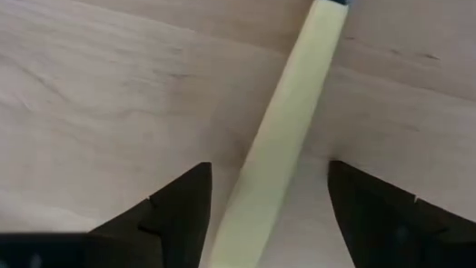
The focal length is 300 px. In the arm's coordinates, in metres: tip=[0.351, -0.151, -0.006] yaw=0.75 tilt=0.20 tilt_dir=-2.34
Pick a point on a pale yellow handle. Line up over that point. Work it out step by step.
Pale yellow handle: at (287, 121)
Spot straight below the gripper: (269, 172)
Gap right in the image ≈ 0.006 m
Gap up in the image ≈ 0.024 m
Image right, in the arm's axes = (cos(yaw), sin(yaw)) = (cos(0.75), sin(0.75)) = (0.732, 0.682)
Image up, in the arm's axes = (-sin(yaw), cos(yaw)) = (-0.682, 0.732)
Move = gap right · image right + gap up · image up = 0.006 · (0.732, 0.682) + 0.024 · (-0.682, 0.732) = (-0.012, 0.022) m
Goal = tip + move = (0.351, -0.151) + (-0.012, 0.022) = (0.339, -0.129) m
Distance to move = √((-0.012)² + 0.022²) = 0.025 m
Lined up before moving (within 0.02 m)? 0.025 ≥ 0.02, so no
